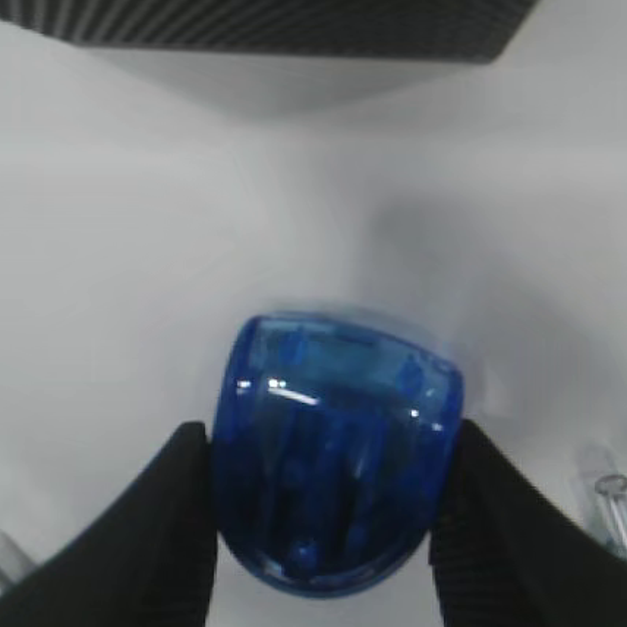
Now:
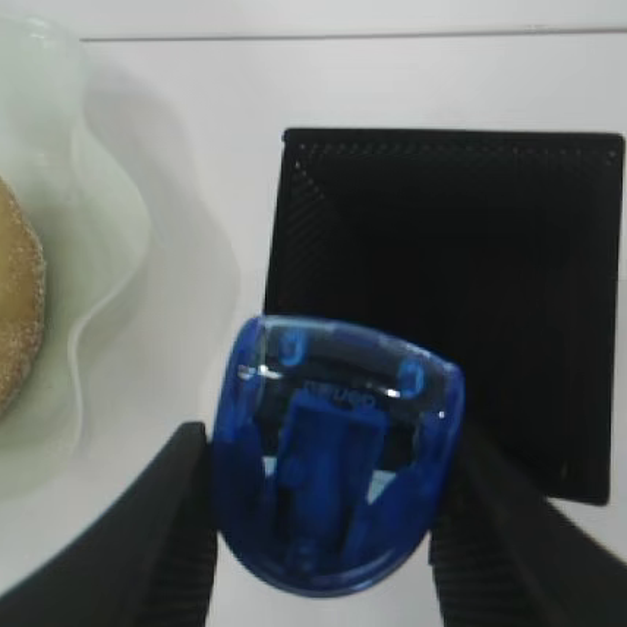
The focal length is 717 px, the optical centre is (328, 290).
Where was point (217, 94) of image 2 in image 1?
out of view
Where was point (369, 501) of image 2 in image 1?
moved
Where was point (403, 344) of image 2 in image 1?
moved
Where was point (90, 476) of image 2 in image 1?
out of view
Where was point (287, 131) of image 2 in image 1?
out of view
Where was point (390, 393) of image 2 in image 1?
moved
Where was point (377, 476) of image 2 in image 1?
moved
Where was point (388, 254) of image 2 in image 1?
out of view
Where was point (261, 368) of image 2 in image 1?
moved
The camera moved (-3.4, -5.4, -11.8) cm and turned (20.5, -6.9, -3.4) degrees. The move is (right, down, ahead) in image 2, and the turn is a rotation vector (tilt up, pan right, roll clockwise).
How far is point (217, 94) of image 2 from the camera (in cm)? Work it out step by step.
In image 1: out of view, so can't triangulate
Estimated depth ≈ 29.0 cm
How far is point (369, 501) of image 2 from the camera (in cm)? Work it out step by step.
In image 1: it moved, so can't triangulate
Estimated depth ≈ 10.6 cm
